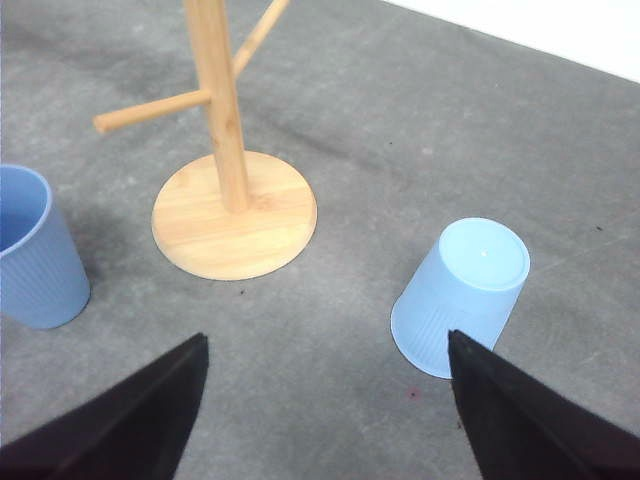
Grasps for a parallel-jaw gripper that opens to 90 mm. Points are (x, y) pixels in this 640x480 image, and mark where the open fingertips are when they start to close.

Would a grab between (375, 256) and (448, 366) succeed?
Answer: No

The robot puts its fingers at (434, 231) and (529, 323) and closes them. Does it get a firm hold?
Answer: Yes

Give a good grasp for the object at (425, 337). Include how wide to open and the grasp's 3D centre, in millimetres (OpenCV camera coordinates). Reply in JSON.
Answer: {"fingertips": [[410, 253], [525, 318]], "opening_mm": 84, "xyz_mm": [92, 31, 305]}

